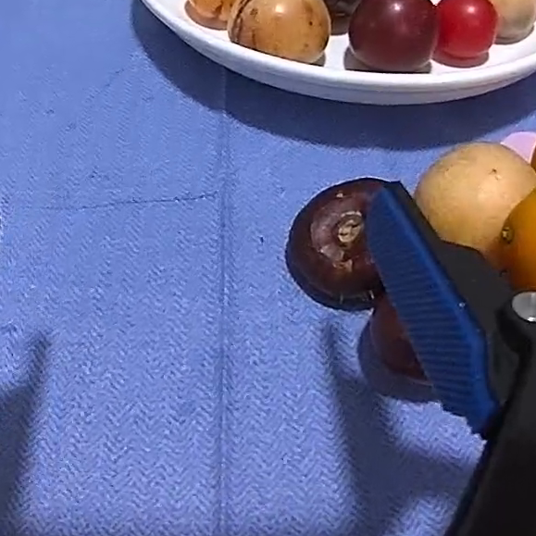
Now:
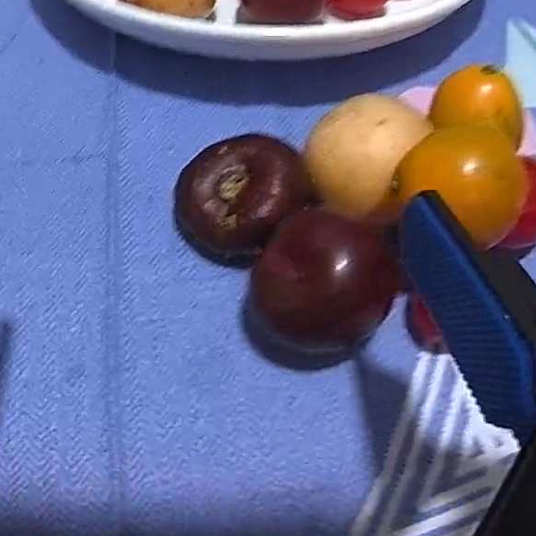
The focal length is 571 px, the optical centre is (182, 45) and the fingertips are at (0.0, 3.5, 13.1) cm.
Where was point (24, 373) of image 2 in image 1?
[133, 409]
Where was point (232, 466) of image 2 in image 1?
[335, 502]
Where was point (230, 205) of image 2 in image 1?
[347, 249]
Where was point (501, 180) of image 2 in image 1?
out of view
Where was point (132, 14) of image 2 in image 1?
[245, 53]
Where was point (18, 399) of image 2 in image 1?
[126, 435]
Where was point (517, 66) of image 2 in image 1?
out of view
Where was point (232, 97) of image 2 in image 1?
[343, 141]
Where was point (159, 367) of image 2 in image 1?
[269, 406]
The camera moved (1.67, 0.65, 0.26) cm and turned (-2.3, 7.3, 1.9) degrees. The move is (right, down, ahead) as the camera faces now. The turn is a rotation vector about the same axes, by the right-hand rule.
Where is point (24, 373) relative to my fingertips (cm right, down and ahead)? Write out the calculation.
Same point in image 1: (133, 409)
Lens distortion: too large to triangulate
Depth ≈ 14.1 cm
Right of the camera ≈ -4.6 cm
Down from the camera ≈ 9.5 cm
From the fingertips = (right, down, depth) - fingertips = (-4.6, 9.5, 14.1) - (0.0, 3.5, 13.1) = (-4.6, 6.0, 1.0) cm
Would closing now pinch that exact spot? no
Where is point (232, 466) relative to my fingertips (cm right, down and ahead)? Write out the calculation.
Same point in image 1: (335, 502)
Lens distortion: too large to triangulate
Depth ≈ 11.8 cm
Right of the camera ≈ 1.3 cm
Down from the camera ≈ 10.9 cm
From the fingertips = (right, down, depth) - fingertips = (1.3, 10.9, 11.8) - (0.0, 3.5, 13.1) = (1.3, 7.4, -1.3) cm
Would closing now pinch that exact spot? no
